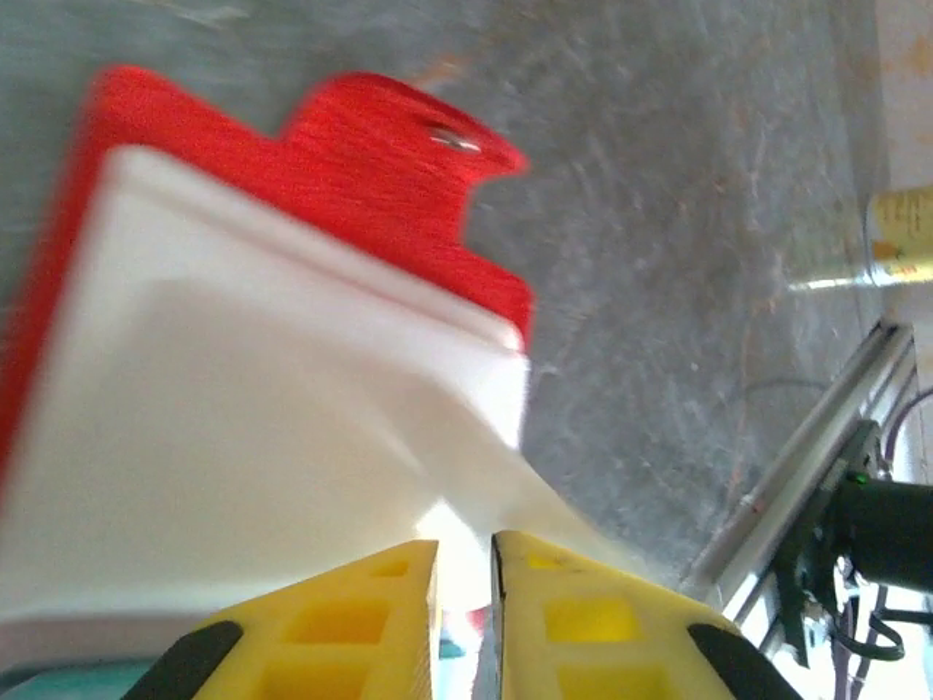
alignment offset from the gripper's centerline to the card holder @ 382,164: Left by 1.9 centimetres, up by 5.4 centimetres
